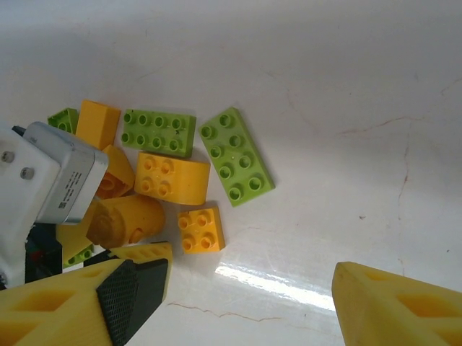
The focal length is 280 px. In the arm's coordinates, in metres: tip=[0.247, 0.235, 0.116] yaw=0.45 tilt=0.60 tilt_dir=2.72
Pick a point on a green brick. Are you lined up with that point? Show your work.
Green brick: pixel (246, 179)
Spot straight below the gripper: (295, 221)
Offset right in the picture ≈ -0.031 m
Offset up in the picture ≈ 0.027 m
Picture right, in the arm's axes = (cos(yaw), sin(yaw)) = (cos(0.45), sin(0.45)) = (0.900, 0.435)
Picture up, in the arm's axes = (-sin(yaw), cos(yaw)) = (-0.435, 0.900)
Move = offset right · picture right + offset up · picture up = -0.031 · (0.900, 0.435) + 0.027 · (-0.435, 0.900) = (-0.040, 0.011) m
Goal = tip + move = (0.247, 0.235) + (-0.040, 0.011) = (0.207, 0.246) m
Length of the move = √((-0.040)² + 0.011²) = 0.041 m
Lined up (within 0.02 m)? 0.041 ≥ 0.02, so no
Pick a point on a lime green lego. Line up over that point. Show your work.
Lime green lego: pixel (65, 120)
Spot straight below the gripper: (295, 221)
Offset right in the picture ≈ -0.215 m
Offset up in the picture ≈ 0.079 m
Picture right, in the arm's axes = (cos(yaw), sin(yaw)) = (cos(0.45), sin(0.45)) = (0.900, 0.435)
Picture up, in the arm's axes = (-sin(yaw), cos(yaw)) = (-0.435, 0.900)
Move = offset right · picture right + offset up · picture up = -0.215 · (0.900, 0.435) + 0.079 · (-0.435, 0.900) = (-0.228, -0.022) m
Goal = tip + move = (0.247, 0.235) + (-0.228, -0.022) = (0.019, 0.213) m
Length of the move = √((-0.228)² + (-0.022)²) = 0.229 m
Lined up before the move (within 0.02 m)? 0.229 ≥ 0.02, so no
